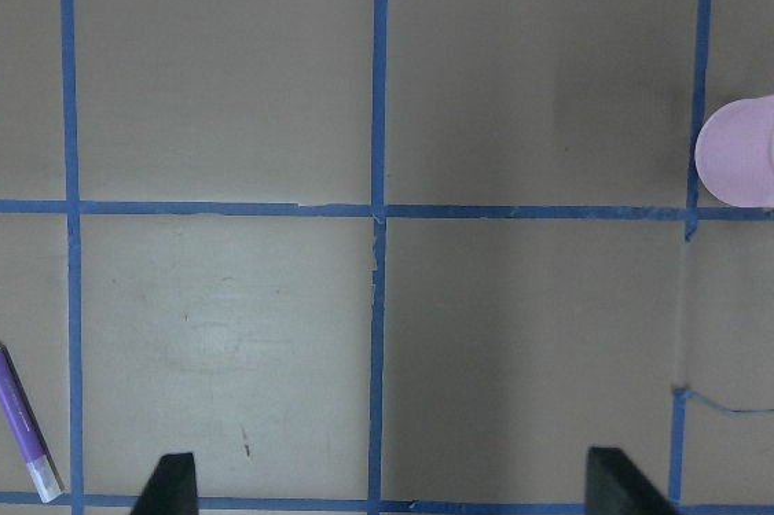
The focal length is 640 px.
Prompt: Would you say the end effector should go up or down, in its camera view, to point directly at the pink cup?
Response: Up

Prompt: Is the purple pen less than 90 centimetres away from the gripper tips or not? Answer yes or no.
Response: Yes

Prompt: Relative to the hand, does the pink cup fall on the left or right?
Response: Right

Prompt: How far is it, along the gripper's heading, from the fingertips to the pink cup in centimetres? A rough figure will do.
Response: Around 29 centimetres

